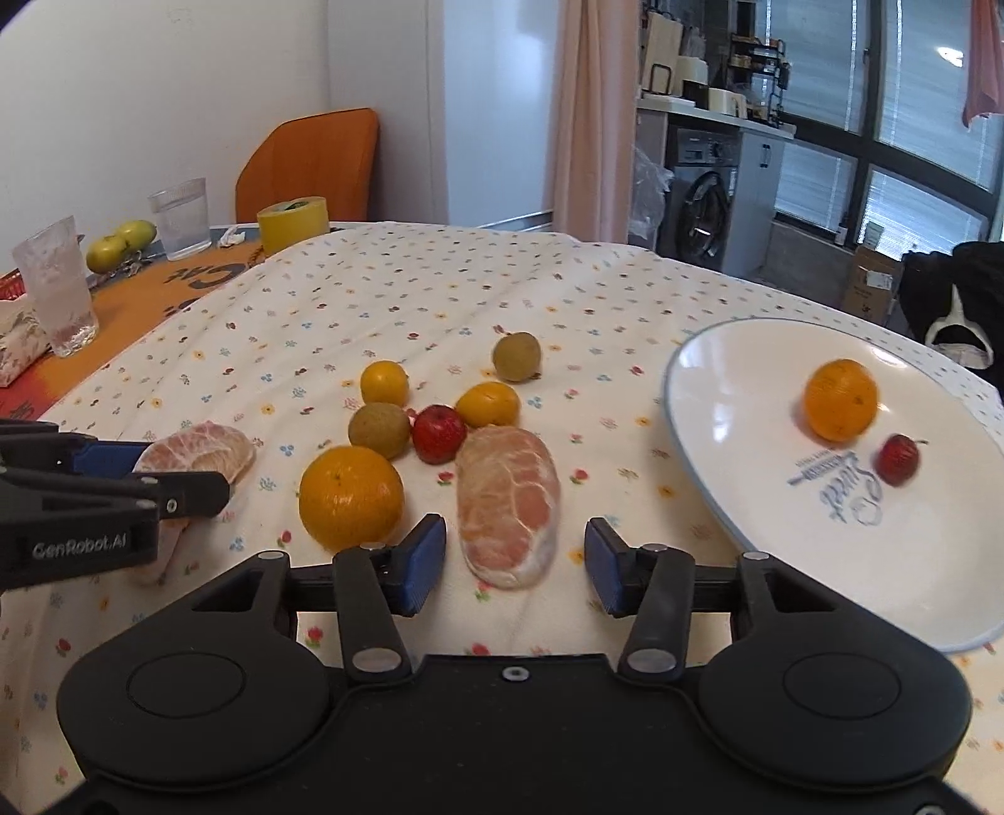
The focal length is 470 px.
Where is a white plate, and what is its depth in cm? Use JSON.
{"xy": [720, 383], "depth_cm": 21.2}
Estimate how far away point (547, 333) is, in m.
0.291
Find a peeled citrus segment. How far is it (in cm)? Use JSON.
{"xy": [507, 479], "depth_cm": 15.1}
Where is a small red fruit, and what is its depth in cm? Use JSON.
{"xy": [437, 431], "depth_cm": 19.2}
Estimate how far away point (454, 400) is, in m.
0.233
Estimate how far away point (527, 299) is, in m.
0.309
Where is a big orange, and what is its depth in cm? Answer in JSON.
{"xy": [350, 488], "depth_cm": 14.9}
